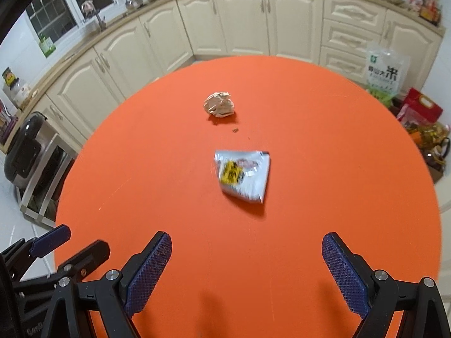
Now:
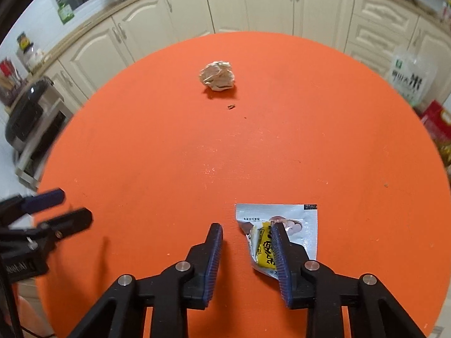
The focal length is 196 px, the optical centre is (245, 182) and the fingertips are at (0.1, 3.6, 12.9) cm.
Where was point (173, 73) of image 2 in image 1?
[175, 103]
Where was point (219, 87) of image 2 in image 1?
[221, 114]
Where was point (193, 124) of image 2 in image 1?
[206, 148]
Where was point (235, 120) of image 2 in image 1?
[240, 141]
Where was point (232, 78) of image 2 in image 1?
[232, 105]
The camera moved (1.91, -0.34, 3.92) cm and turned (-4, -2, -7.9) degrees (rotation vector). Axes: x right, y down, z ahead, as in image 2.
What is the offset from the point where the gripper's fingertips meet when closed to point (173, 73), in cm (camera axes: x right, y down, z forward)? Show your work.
In image 1: (175, 103)
Lens distortion: too large to triangulate
Depth: about 22.2 cm
Right of the camera: about -9.7 cm
Down from the camera: about -14.8 cm
From the fingertips = (right, down, depth) - fingertips = (-9.7, -14.8, 22.2) - (0.1, 3.6, 12.9) = (-9.8, -18.4, 9.3) cm
Between the fingers? no
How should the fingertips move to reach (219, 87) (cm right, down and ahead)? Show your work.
In image 1: (221, 114)
Lens distortion: too large to triangulate
Depth: about 18.6 cm
Right of the camera: about -2.7 cm
Down from the camera: about -10.0 cm
From the fingertips = (right, down, depth) - fingertips = (-2.7, -10.0, 18.6) - (0.1, 3.6, 12.9) = (-2.8, -13.6, 5.7) cm
Between the fingers? no
